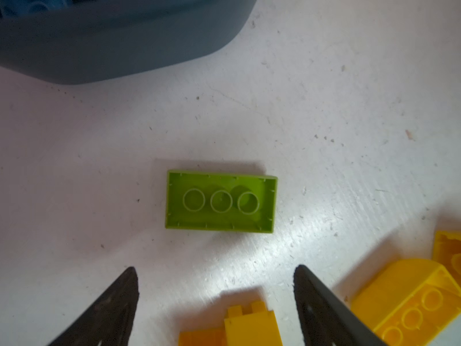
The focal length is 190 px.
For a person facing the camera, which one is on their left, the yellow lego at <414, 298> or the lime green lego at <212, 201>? the yellow lego
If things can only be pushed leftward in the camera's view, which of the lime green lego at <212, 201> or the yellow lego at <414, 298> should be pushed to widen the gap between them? the lime green lego
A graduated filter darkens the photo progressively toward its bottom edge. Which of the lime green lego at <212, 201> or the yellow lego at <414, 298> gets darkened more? the yellow lego
